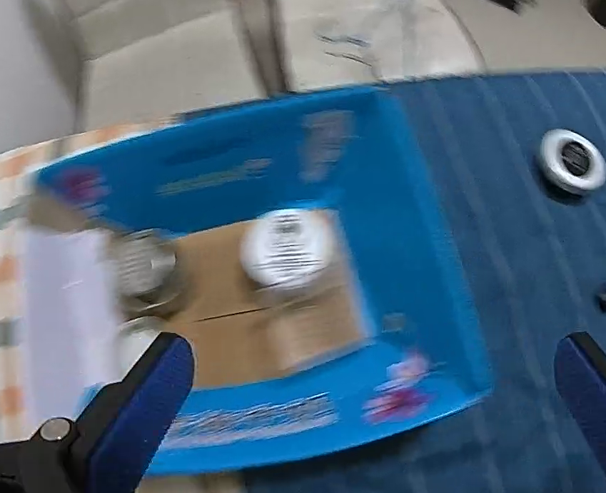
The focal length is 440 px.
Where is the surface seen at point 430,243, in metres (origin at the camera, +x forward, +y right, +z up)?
(0.289, 0.087, 0.001)

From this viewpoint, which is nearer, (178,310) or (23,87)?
(178,310)

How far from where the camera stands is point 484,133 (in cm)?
42.7

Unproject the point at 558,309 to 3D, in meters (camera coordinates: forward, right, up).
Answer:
(0.362, 0.239, -0.065)

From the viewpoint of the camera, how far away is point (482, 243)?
0.391m

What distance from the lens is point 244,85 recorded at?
83.0cm

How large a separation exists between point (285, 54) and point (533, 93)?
556mm

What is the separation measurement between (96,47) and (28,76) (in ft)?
0.656

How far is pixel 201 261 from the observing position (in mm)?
408

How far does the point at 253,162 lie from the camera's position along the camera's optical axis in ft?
1.193

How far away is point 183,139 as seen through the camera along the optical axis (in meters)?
0.336

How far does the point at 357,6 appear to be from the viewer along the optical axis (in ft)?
2.906

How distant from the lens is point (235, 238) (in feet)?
1.349

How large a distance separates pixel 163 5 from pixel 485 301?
3.038ft

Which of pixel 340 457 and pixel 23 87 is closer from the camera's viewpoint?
pixel 340 457

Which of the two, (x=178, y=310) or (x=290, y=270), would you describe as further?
(x=178, y=310)

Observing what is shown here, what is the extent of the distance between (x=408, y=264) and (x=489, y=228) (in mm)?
131
